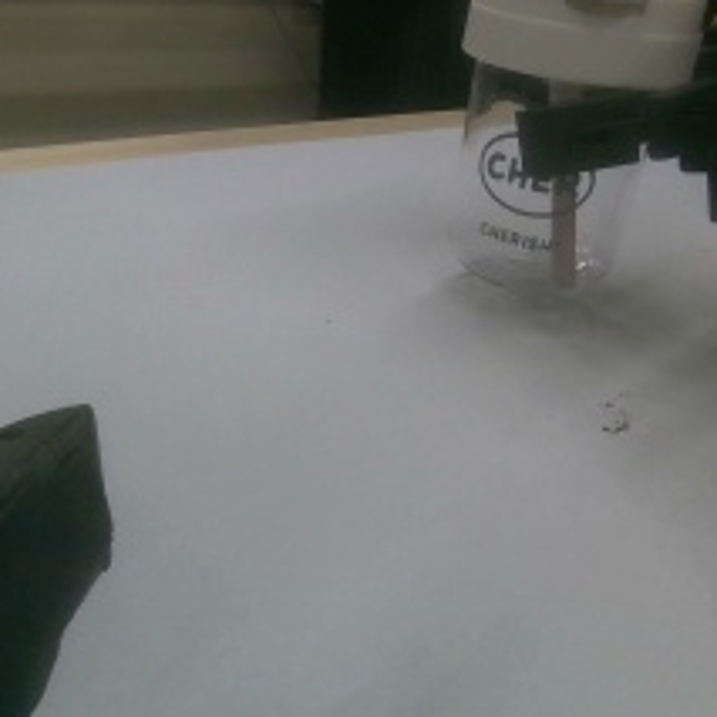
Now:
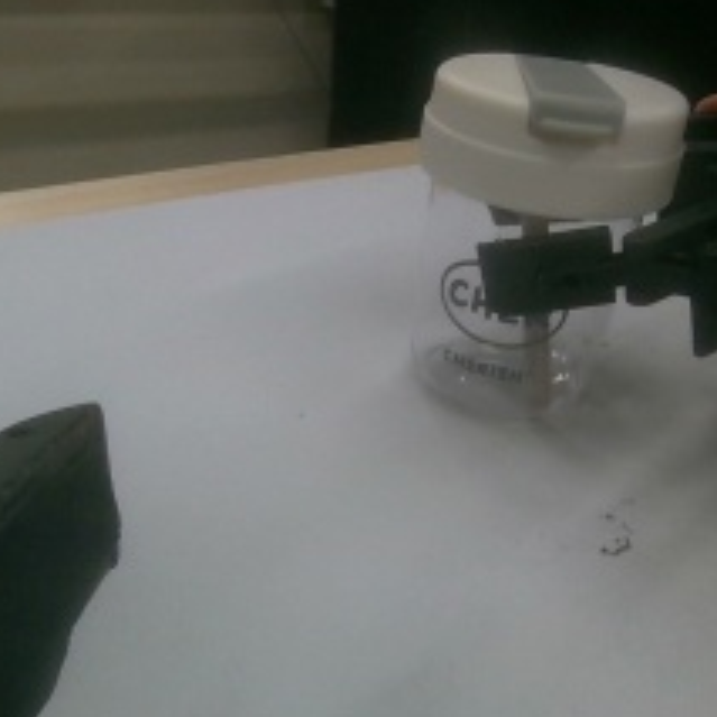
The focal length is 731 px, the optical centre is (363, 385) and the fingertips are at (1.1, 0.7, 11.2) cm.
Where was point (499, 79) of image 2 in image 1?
out of view
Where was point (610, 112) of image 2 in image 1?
out of view
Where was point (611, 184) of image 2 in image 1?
[637, 52]
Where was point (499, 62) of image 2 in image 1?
out of view
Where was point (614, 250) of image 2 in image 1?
[639, 108]
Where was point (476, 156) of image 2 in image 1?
[518, 29]
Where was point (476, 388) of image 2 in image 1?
[508, 261]
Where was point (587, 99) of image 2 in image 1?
out of view
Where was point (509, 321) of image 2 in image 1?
[541, 189]
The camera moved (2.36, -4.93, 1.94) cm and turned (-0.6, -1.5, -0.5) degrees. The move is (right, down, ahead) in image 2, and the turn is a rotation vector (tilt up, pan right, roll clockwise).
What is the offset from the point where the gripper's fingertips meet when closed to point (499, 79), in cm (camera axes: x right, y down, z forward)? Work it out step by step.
In image 1: out of view, so can't triangulate
Depth by eye: about 21.7 cm
Right of the camera = (x - centre x) * depth / focal length = (499 - 363) * 21.7 / 731 = 4.0 cm
Down from the camera = (y - centre y) * depth / focal length = (79 - 385) * 21.7 / 731 = -9.1 cm
From the fingertips = (right, down, depth) - fingertips = (4.0, -9.1, 21.7) - (1.1, 0.7, 11.2) = (2.9, -9.8, 10.5) cm
Is that point where the fingertips would close? no
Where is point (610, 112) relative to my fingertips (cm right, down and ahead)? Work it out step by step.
In image 1: out of view, so can't triangulate
Depth by eye: about 19.5 cm
Right of the camera = (x - centre x) * depth / focal length = (610 - 363) * 19.5 / 731 = 6.6 cm
Down from the camera = (y - centre y) * depth / focal length = (112 - 385) * 19.5 / 731 = -7.3 cm
From the fingertips = (right, down, depth) - fingertips = (6.6, -7.3, 19.5) - (1.1, 0.7, 11.2) = (5.5, -8.0, 8.3) cm
Is that point where the fingertips would close? no
